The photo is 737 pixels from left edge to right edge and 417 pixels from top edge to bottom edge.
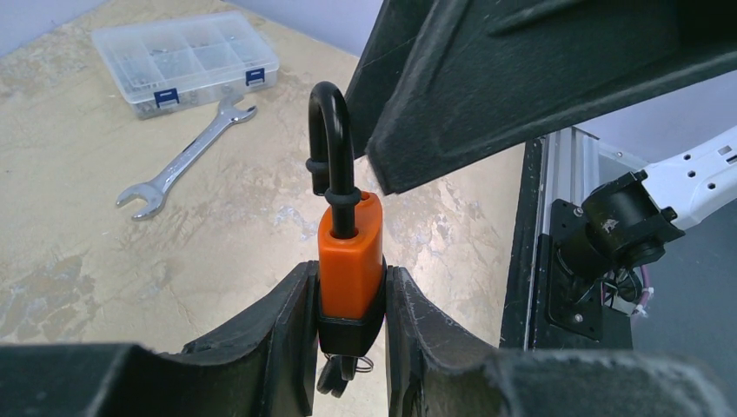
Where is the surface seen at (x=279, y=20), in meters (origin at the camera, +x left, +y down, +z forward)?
(0.180, -0.363, 0.703)

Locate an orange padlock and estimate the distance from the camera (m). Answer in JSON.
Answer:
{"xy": [351, 256], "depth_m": 0.107}

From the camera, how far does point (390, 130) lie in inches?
3.02

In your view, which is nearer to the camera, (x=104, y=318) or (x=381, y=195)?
(x=104, y=318)

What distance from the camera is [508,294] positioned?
1.495 feet

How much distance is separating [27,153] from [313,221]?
32.3 cm

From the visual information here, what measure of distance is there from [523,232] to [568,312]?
11.9 cm

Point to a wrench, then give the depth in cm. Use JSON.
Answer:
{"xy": [184, 158], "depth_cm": 44.7}

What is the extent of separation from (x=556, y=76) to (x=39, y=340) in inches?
16.83

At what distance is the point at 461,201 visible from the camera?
521mm

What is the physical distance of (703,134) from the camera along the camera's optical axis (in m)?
0.601

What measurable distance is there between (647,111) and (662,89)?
0.679 metres

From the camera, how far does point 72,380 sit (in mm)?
31

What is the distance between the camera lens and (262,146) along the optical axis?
1.614 ft

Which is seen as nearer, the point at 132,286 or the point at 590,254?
the point at 132,286

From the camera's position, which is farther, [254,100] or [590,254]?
[254,100]

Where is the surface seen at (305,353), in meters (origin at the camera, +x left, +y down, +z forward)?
(0.018, 0.037, 0.098)

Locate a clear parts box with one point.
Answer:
(187, 54)

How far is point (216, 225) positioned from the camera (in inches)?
16.32

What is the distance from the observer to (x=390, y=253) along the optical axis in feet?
1.472
